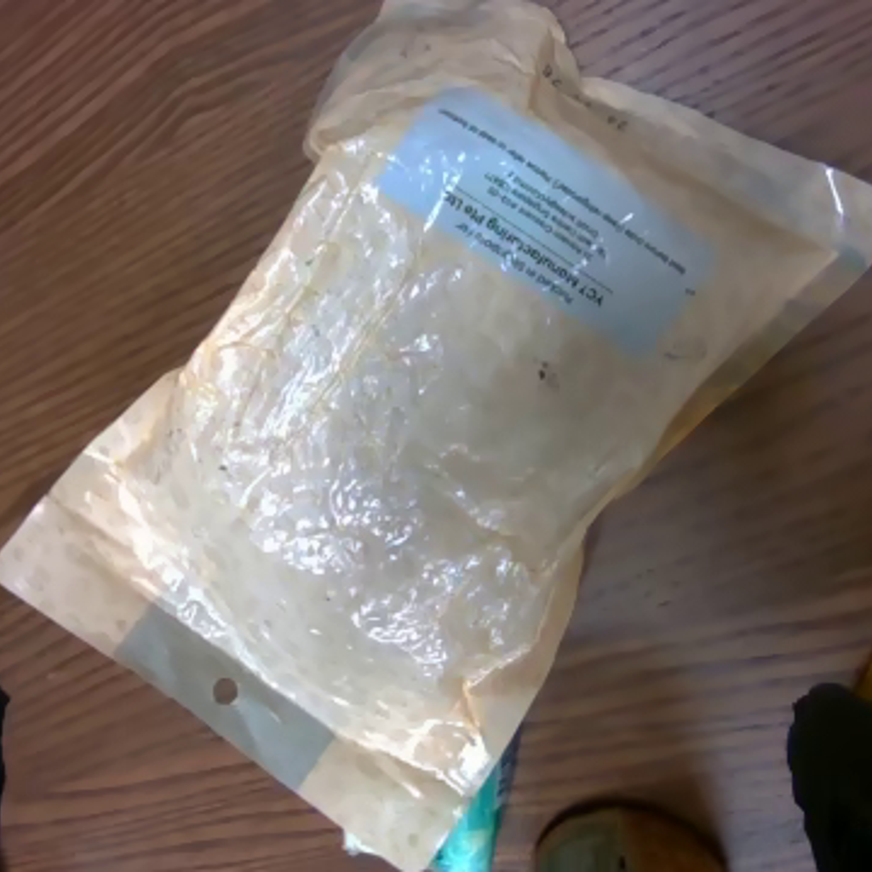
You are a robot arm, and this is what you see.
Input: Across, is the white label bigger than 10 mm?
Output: Yes.
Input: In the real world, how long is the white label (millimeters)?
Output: 76
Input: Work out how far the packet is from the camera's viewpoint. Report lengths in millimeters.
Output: 187
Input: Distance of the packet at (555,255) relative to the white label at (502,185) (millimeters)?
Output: 21
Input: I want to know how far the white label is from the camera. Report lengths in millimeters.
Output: 183
